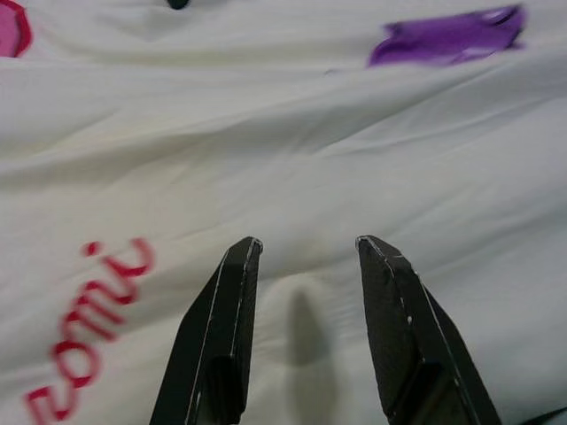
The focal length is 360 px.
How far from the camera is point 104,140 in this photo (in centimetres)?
18.4

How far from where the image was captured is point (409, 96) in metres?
0.205

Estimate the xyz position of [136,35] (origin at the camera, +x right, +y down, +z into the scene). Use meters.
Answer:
(-0.092, -0.108, 0.219)

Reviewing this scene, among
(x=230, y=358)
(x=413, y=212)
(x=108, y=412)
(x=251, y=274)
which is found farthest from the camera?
(x=413, y=212)

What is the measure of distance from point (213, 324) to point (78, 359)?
0.103 metres

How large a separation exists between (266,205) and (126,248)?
6.5cm

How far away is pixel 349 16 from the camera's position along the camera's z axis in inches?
9.36

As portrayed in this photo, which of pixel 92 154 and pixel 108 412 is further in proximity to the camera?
pixel 92 154

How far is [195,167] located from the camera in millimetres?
178

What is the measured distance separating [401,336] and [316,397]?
0.070 metres

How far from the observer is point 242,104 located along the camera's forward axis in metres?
0.198

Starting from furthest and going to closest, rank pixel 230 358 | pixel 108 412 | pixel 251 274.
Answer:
pixel 108 412
pixel 251 274
pixel 230 358

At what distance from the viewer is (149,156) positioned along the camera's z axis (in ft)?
0.594

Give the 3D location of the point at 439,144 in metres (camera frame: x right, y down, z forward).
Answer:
(0.080, -0.035, 0.188)

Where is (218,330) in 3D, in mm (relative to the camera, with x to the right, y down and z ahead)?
(-14, 24, 72)

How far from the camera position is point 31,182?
174mm

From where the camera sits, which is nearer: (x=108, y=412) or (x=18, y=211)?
(x=108, y=412)

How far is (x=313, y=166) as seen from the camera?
0.179 metres

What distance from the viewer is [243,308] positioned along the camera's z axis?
79 mm

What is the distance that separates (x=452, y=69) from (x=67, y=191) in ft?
0.731

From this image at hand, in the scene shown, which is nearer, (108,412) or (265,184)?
(108,412)

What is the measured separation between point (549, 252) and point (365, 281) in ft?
0.342

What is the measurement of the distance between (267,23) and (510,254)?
0.186m
